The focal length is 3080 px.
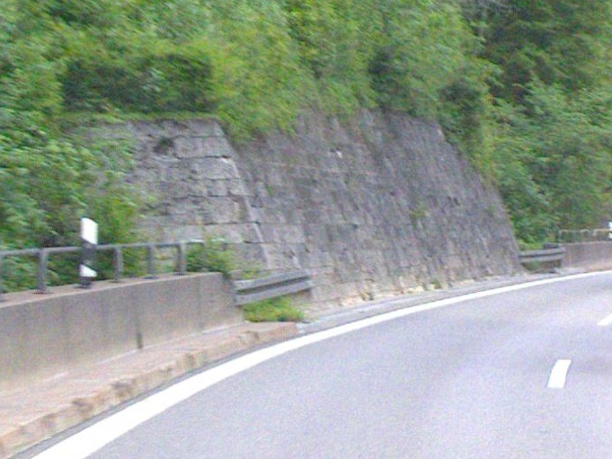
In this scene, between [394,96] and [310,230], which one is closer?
[310,230]

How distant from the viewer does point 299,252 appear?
47510 mm

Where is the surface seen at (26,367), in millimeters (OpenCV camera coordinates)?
(-2162, 1066, 23820)

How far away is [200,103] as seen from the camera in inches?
1840

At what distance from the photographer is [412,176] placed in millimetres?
63909

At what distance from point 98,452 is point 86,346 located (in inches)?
250

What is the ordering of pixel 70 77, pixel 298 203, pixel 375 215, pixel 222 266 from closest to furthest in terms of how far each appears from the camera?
pixel 222 266 → pixel 70 77 → pixel 298 203 → pixel 375 215

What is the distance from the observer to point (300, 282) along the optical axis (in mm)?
43688

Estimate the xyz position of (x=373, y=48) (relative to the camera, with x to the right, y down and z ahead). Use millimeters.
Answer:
(1358, -3639, 62462)

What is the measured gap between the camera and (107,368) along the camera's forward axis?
1109 inches

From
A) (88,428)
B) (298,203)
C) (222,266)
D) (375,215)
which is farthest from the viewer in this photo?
(375,215)

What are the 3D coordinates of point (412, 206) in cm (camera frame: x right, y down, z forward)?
(217, -47, 6244)

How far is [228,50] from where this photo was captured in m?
46.9

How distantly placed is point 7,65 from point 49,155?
1893 mm

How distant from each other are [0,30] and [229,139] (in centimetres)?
555

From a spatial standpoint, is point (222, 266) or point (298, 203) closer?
point (222, 266)

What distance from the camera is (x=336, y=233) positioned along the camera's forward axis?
171ft

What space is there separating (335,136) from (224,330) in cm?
1911

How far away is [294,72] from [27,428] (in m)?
31.2

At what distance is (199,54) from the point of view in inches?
1843

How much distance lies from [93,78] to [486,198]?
1180 inches

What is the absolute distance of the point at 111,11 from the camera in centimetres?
4908

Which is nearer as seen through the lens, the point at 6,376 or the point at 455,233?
the point at 6,376
